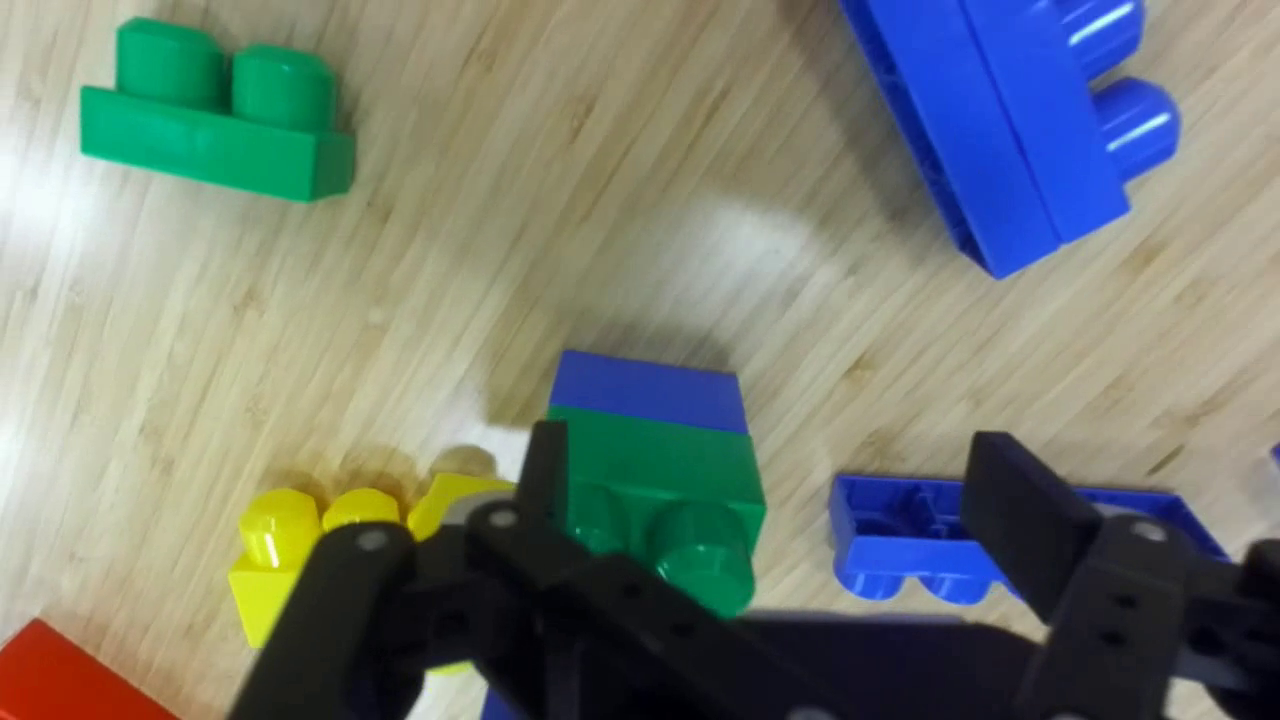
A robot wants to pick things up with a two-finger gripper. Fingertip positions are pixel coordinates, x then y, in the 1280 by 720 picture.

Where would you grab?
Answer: [[821, 485], [981, 565]]

